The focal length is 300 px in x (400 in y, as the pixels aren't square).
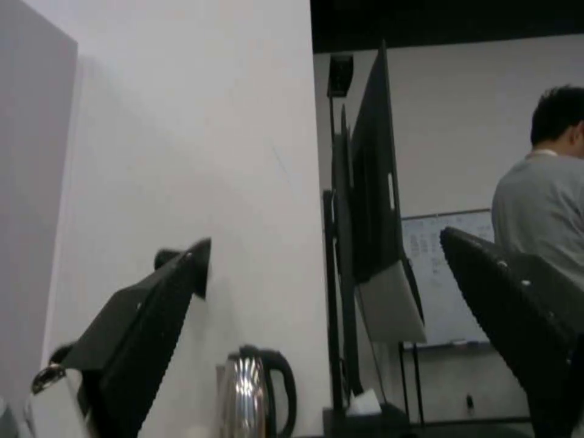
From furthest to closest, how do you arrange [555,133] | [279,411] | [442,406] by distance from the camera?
[442,406] > [555,133] > [279,411]

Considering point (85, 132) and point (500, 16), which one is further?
point (500, 16)

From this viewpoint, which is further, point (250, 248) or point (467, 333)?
point (467, 333)

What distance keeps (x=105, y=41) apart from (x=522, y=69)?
4220mm

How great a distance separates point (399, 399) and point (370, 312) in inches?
42.84

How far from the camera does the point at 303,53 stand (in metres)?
1.089

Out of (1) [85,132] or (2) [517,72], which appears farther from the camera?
(2) [517,72]

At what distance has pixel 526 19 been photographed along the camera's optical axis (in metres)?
3.410

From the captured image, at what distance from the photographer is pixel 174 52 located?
3.694 ft

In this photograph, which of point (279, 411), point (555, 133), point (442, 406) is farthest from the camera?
point (442, 406)

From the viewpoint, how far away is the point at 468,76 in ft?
11.492

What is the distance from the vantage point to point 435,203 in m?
3.220

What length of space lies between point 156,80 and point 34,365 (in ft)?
2.728

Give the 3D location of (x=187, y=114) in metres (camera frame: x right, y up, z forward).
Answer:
(-0.387, 0.299, 1.076)

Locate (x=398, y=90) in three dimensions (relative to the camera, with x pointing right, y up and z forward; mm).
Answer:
(1265, 1195, 3548)

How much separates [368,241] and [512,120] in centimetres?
334.7

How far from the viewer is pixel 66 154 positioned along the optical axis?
1078 mm

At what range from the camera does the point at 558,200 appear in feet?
3.575

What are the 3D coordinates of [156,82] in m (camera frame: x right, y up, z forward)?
(-0.518, 0.400, 1.109)

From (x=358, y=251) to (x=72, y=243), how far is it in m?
1.016

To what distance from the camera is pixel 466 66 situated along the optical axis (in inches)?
139.03

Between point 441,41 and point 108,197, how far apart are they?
3871mm

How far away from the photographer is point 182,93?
1.092m
